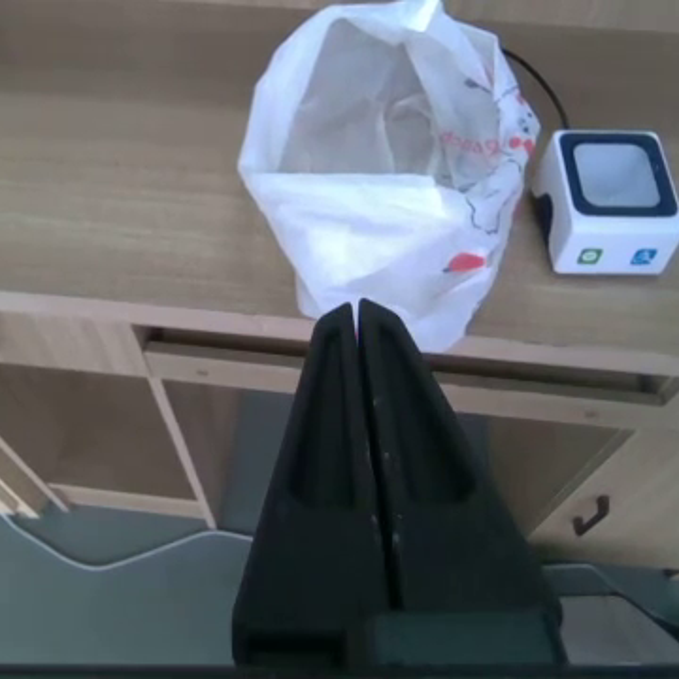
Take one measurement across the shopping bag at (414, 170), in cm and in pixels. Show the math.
True size ≈ 21.7 cm
Opposite edges: (248, 123), (517, 200)
Size in the image = √((517 − 248)² + (200 − 123)²) = 280 px
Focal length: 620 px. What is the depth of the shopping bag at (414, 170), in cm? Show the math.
Depth = focal length × true size / size in the image = 620 × 21.7 / 280 = 48.0 cm
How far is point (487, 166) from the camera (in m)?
0.522
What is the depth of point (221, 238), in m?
0.502
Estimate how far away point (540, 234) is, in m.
0.514
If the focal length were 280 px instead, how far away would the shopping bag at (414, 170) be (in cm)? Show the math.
Depth = focal length × true size / size in the image = 280 × 21.7 / 280 = 21.7 cm
